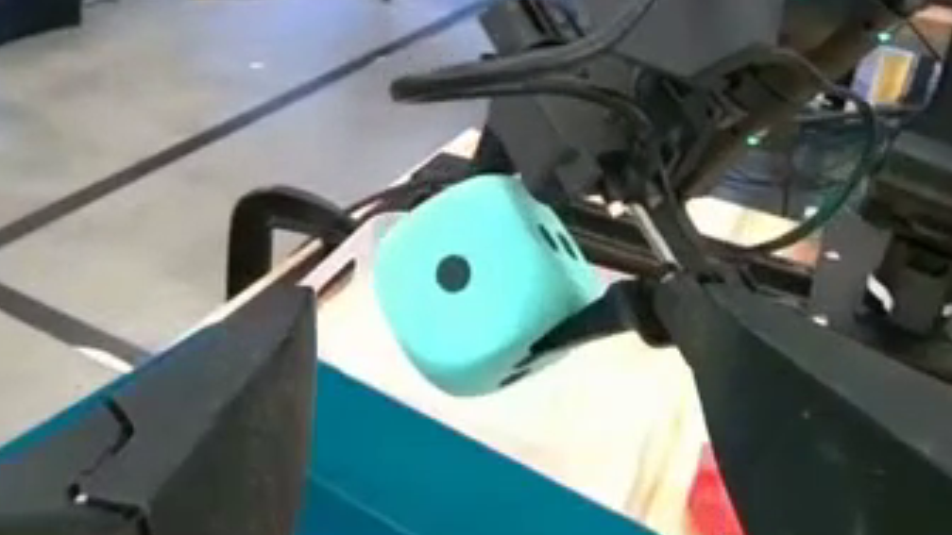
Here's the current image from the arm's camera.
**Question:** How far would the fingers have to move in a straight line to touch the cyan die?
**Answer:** around 29.4 centimetres

